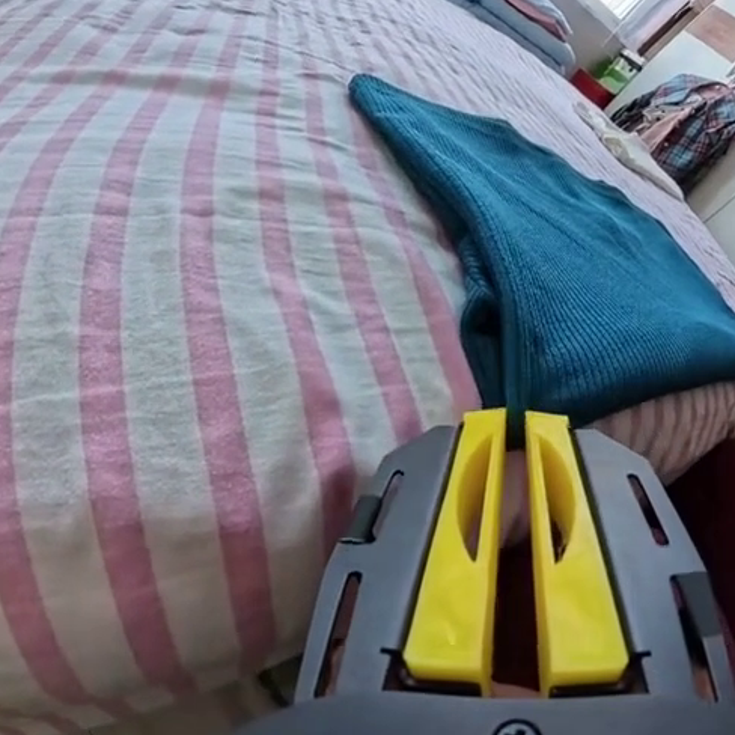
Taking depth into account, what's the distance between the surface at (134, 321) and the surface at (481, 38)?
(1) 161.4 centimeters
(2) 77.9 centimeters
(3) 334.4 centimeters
1
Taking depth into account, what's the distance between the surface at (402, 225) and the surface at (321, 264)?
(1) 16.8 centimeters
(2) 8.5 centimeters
2
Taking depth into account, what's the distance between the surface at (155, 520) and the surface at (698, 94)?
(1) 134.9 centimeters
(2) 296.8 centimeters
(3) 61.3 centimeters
2
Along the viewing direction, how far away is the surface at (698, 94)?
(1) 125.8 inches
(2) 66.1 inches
2
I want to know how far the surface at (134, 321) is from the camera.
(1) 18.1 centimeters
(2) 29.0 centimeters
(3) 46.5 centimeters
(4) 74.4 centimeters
1
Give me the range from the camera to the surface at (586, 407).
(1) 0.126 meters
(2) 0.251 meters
2
